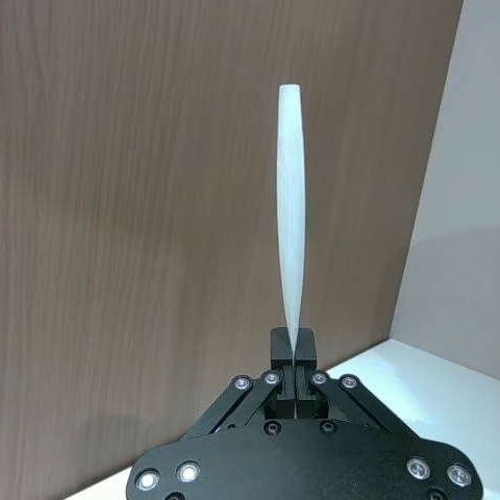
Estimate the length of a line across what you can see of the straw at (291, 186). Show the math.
True span ≈ 11.0 cm
Edges: (291, 84), (291, 349)
Apparent span = 349 − 84 = 265 px
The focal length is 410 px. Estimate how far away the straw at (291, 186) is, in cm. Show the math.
Depth = focal length × true span ÷ apparent span = 410 × 11.0 ÷ 265 = 17.0 cm
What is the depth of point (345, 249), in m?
0.64
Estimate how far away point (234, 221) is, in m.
0.44
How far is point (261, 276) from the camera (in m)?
0.49
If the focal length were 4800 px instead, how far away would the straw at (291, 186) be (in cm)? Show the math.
Depth = focal length × true span ÷ apparent span = 4800 × 11.0 ÷ 265 = 199.2 cm
